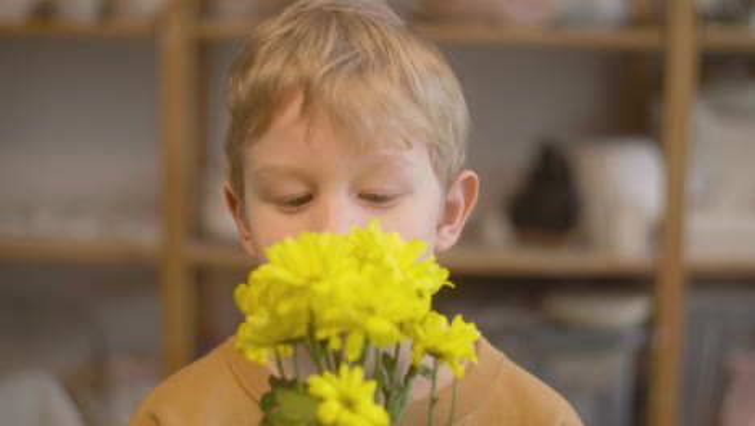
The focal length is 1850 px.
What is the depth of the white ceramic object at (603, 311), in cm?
244.7
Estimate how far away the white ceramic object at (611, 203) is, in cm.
240.4
